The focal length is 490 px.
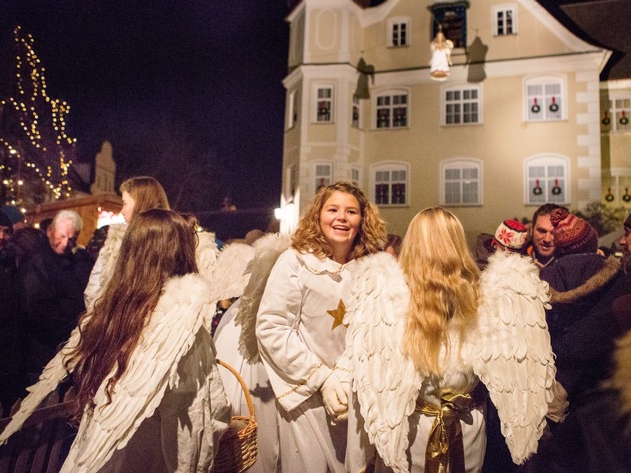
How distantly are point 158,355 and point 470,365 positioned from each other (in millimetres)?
1450

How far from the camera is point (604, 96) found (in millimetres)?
18862

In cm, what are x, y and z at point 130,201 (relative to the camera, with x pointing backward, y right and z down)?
(-384, -143, -27)

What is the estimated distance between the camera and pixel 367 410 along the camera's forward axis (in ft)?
7.76

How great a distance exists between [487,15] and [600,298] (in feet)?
62.1

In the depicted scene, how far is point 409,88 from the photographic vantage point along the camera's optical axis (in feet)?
64.8

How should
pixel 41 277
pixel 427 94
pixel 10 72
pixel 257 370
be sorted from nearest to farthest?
pixel 257 370, pixel 41 277, pixel 10 72, pixel 427 94

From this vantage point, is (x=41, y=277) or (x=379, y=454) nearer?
(x=379, y=454)

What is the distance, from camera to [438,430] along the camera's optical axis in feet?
7.86

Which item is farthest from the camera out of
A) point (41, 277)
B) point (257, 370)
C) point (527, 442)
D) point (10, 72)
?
point (10, 72)

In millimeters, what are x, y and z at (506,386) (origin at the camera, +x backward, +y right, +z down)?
(-2326, 911, 715)

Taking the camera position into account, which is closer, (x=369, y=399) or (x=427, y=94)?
(x=369, y=399)

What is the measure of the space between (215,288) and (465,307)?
7.16ft

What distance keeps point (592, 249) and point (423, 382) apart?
226 cm

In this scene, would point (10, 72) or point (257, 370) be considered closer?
point (257, 370)

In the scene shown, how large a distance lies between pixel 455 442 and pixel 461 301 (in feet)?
2.30

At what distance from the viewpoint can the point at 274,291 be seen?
290 centimetres

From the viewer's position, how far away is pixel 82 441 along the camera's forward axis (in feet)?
6.74

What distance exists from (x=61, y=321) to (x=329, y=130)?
1625 cm

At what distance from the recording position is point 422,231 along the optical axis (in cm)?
256

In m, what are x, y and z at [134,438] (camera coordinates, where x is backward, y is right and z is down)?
(-2.19, -0.80, 0.89)

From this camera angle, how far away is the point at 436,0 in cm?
1961

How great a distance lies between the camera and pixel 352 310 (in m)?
2.55
